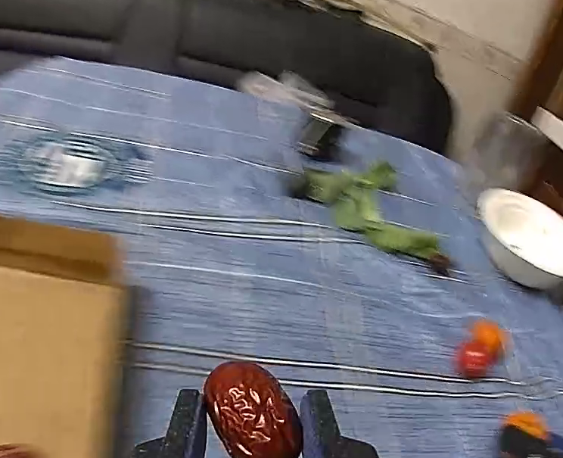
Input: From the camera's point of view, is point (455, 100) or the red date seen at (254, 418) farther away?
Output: Point (455, 100)
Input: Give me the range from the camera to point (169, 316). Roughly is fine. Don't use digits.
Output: Twenty-nine centimetres
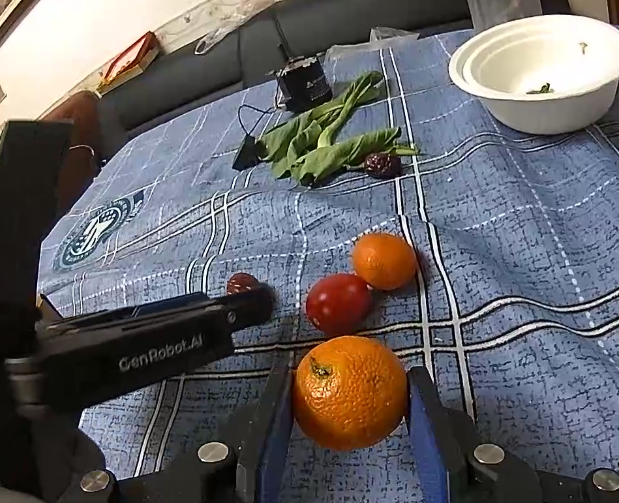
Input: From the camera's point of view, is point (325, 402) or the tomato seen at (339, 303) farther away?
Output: The tomato seen at (339, 303)
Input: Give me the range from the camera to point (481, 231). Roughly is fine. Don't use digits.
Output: Twenty-one centimetres
